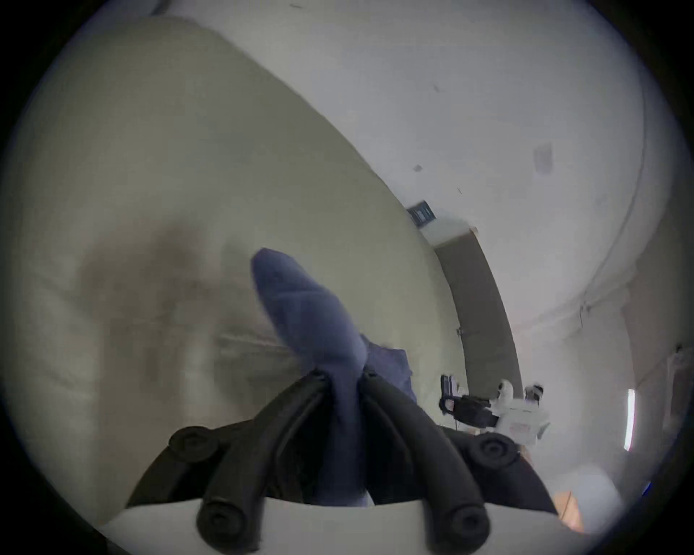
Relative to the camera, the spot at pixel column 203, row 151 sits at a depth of 201 mm.
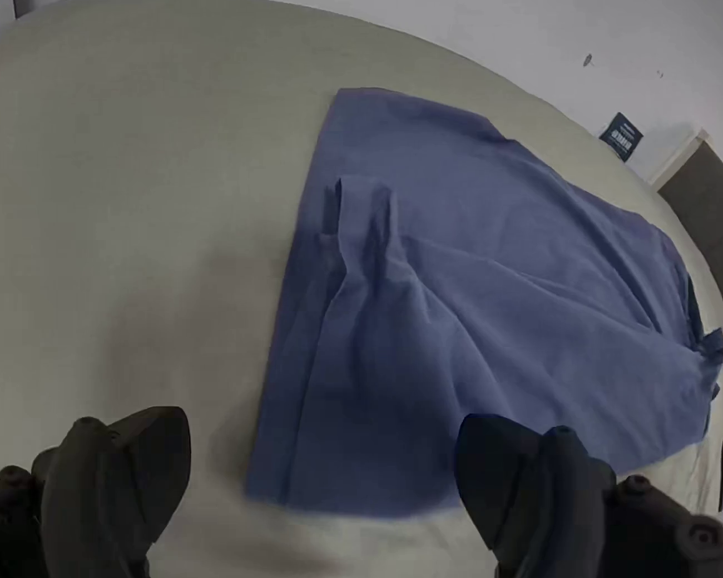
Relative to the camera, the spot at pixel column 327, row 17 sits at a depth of 479 mm.
